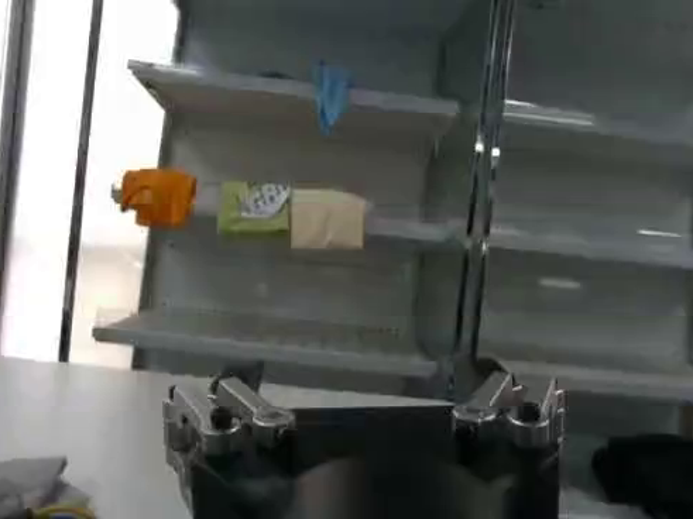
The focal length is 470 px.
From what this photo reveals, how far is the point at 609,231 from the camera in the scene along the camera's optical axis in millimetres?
1597

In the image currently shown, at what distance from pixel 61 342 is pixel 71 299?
10.3cm

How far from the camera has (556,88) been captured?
1412 mm

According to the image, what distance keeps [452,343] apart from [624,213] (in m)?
0.908

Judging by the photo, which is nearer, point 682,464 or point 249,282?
point 682,464

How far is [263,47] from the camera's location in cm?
161.3

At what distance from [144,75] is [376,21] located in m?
0.755

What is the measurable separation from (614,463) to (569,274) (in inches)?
23.41

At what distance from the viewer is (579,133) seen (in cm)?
128.7

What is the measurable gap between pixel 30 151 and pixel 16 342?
2.430ft

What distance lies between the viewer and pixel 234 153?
1598 millimetres

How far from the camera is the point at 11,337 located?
1.806m

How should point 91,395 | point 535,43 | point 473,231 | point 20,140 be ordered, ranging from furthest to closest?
1. point 20,140
2. point 535,43
3. point 473,231
4. point 91,395

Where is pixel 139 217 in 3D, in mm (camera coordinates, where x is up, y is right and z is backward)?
(107, -534, -1203)

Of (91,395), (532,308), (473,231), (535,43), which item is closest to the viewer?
(91,395)

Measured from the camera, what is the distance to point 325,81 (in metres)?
1.226

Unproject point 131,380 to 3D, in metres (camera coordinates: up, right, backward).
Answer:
(-0.167, -0.297, -0.643)

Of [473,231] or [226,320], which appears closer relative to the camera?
[473,231]

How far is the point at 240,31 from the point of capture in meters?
1.610

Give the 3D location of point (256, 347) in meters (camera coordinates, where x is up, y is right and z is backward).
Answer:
(-0.227, -0.232, -1.199)

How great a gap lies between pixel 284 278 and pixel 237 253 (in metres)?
0.178

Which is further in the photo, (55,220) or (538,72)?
(55,220)

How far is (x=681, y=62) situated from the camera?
1423 millimetres
